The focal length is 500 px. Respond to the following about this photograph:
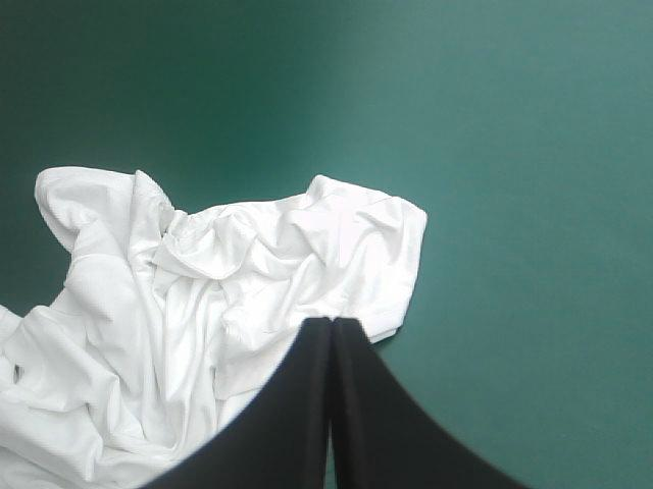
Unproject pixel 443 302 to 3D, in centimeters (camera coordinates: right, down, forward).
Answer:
(9.7, 6.7, 41.5)

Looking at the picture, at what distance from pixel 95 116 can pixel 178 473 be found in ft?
1.758

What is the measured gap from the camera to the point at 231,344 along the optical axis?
40.0 cm

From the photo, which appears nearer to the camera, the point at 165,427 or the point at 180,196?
the point at 165,427

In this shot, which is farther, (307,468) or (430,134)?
(430,134)

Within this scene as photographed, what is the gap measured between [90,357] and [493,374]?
31.2cm

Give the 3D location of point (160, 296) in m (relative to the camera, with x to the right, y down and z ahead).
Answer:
(-0.138, 0.064, 0.425)

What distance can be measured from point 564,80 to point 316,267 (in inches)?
12.76

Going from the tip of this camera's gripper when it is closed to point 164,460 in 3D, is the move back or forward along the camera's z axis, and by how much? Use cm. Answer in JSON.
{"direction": "forward", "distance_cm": 23.6}

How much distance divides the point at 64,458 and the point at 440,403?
0.272 m

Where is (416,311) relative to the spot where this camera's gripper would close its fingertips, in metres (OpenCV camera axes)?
(0.073, 0.042, 0.290)

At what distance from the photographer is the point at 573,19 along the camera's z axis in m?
0.560

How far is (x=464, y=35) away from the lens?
1.838 feet

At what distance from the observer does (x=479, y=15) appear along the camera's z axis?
1.882ft

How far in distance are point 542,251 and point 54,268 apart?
423 mm

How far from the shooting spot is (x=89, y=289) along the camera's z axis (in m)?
0.425

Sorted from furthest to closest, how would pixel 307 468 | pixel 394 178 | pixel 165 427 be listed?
pixel 394 178
pixel 165 427
pixel 307 468

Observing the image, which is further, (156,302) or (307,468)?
(156,302)

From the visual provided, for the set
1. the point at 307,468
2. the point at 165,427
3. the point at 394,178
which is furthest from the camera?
the point at 394,178

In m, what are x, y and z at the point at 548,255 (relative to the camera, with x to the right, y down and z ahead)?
(0.189, 0.029, 0.431)

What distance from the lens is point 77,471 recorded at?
35.7cm

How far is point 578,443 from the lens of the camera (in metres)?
0.359

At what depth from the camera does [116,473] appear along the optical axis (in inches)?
14.11

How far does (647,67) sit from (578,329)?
302 millimetres

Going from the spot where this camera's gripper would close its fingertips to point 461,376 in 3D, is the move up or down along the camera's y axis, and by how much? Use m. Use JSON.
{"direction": "down", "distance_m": 0.087}

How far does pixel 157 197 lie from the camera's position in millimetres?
471

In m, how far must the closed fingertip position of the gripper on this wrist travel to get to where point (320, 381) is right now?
0.034
